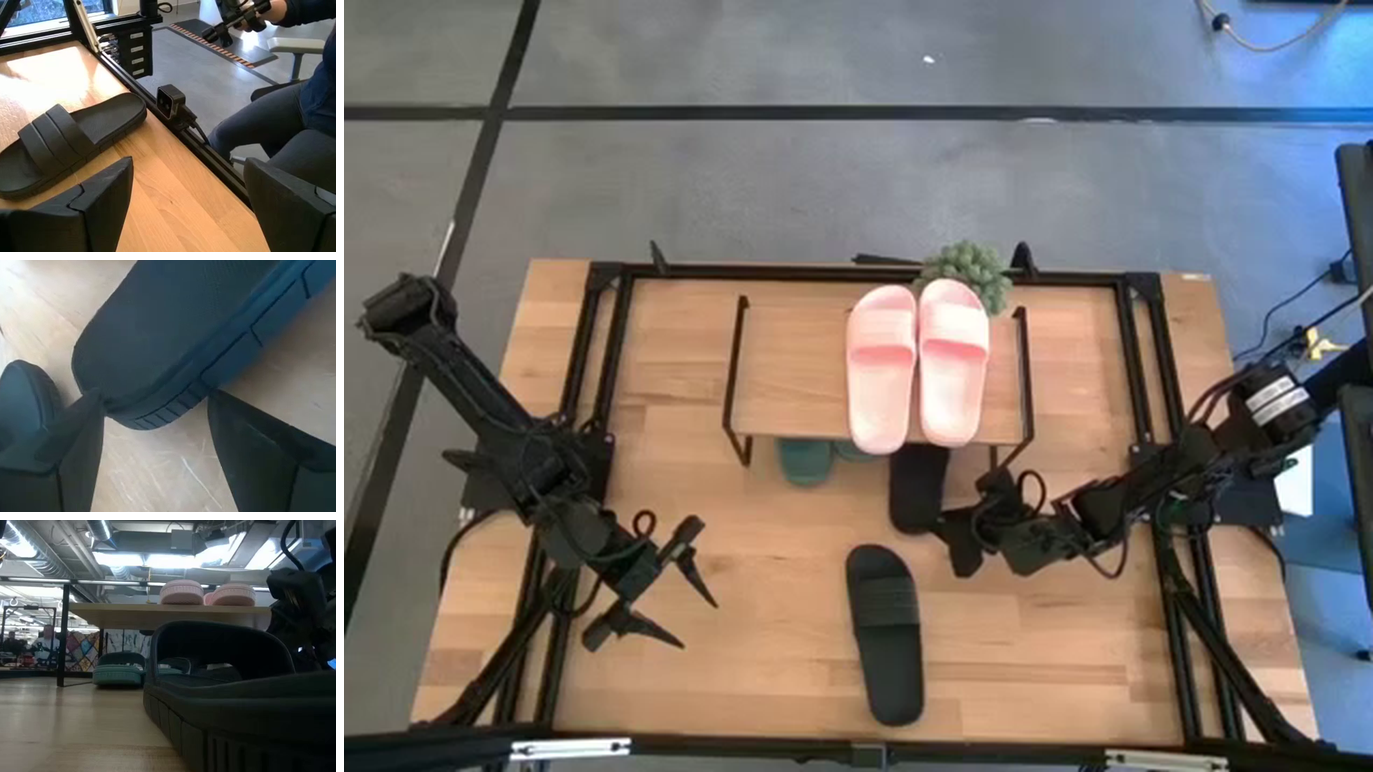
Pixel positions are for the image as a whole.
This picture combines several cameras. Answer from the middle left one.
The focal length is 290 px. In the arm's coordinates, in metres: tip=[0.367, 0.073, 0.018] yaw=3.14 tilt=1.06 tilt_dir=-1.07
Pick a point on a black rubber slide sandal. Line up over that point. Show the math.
Black rubber slide sandal: pixel (225, 300)
Going straight down, the gripper lands at: (161, 402)
Gap right in the picture ≈ 0.032 m
Gap up in the picture ≈ 0.029 m
Picture right, in the arm's axes = (cos(yaw), sin(yaw)) = (cos(3.14), sin(3.14)) = (-1.000, 0.002)
Picture up, in the arm's axes = (-sin(yaw), cos(yaw)) = (-0.002, -1.000)
Move = gap right * picture right + gap up * picture up = 0.032 * (-1.000, 0.002) + 0.029 * (-0.002, -1.000) = (-0.032, -0.029) m
New position = tip + move = (0.367, 0.073) + (-0.032, -0.029) = (0.335, 0.044) m
Distance to move = sqrt((-0.032)^2 + (-0.029)^2) = 0.043 m
Lined up before moving (within 0.02 m)? 0.043 >= 0.02, so no
